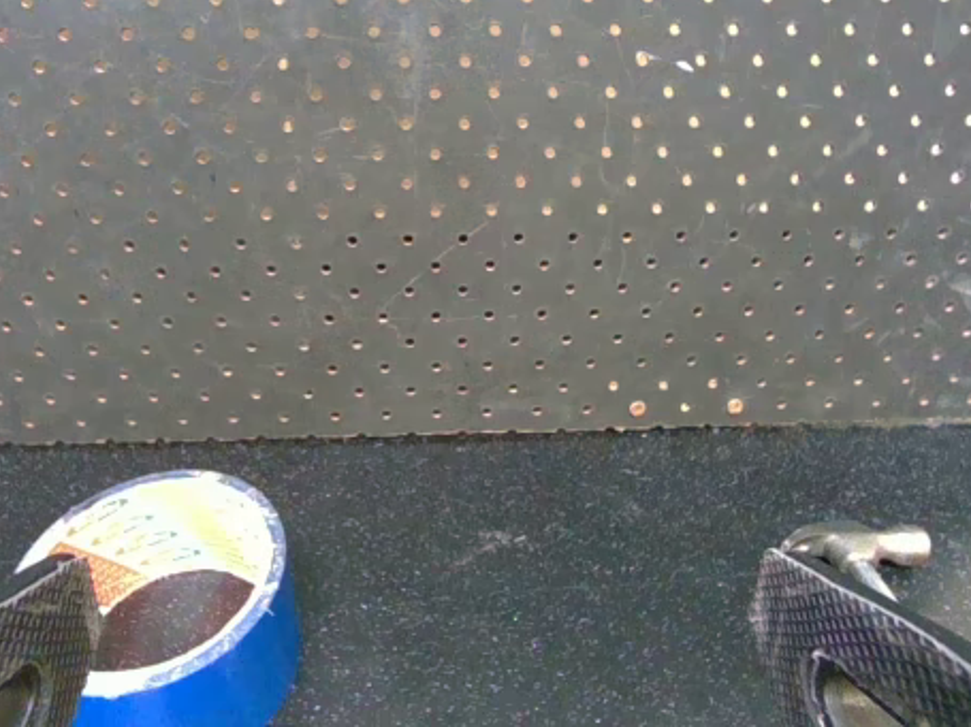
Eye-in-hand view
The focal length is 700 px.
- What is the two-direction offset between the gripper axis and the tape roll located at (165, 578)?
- left 11 centimeters, then down 15 centimeters
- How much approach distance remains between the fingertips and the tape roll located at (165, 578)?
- 13 centimeters
